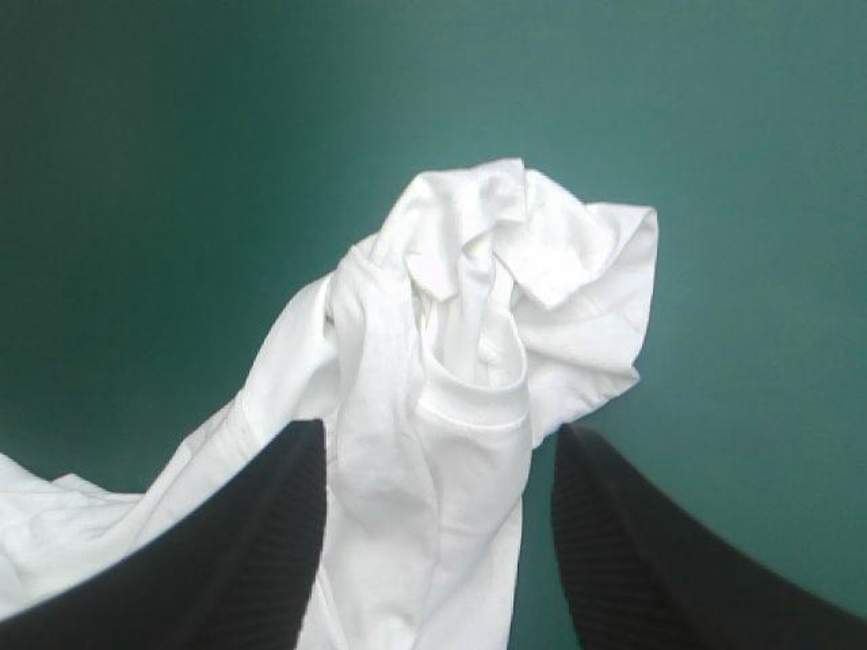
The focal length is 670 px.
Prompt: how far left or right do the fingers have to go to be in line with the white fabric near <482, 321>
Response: 2.3cm to the right.

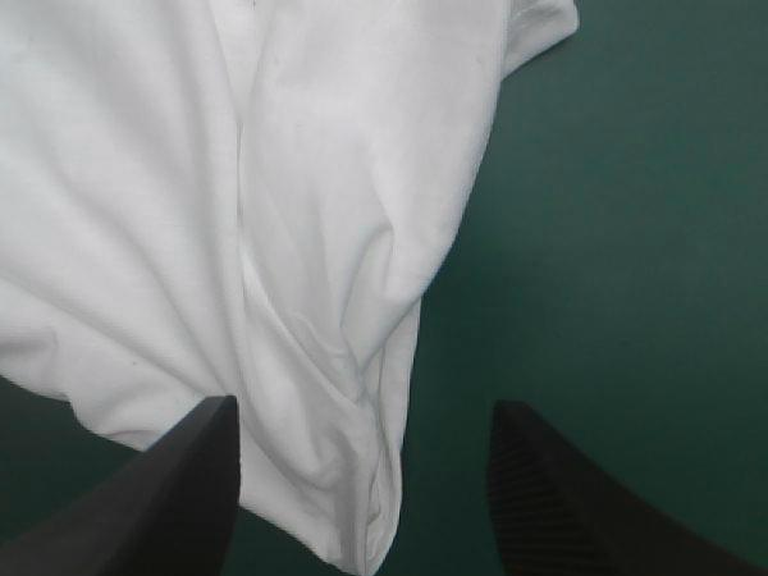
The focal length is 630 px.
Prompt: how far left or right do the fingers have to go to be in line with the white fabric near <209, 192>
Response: 5.6cm to the left.

